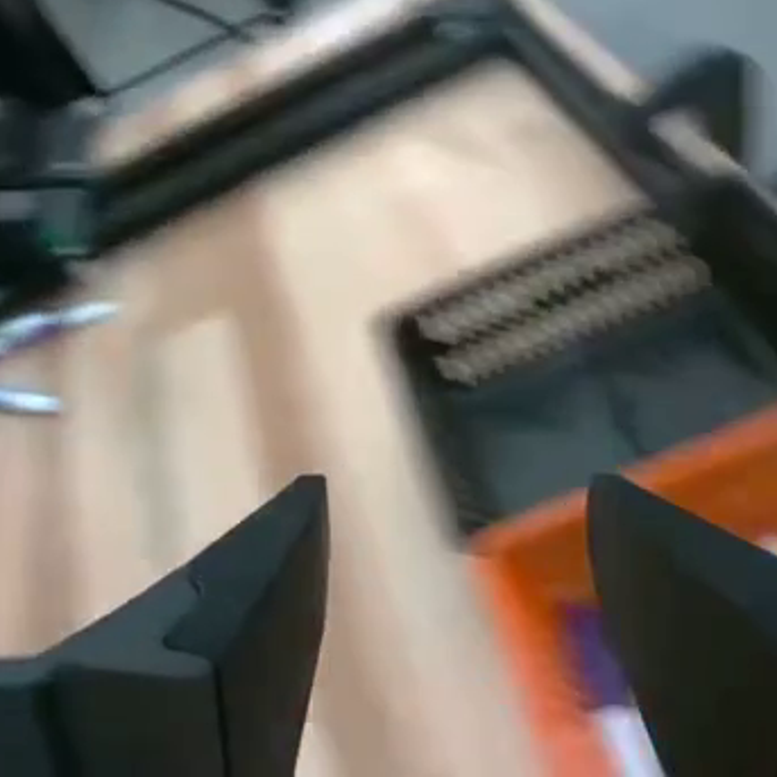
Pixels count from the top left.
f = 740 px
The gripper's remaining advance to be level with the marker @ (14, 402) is 30 centimeters.
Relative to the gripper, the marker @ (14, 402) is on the left.
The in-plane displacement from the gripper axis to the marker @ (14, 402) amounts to 23 centimeters to the left and 11 centimeters down.
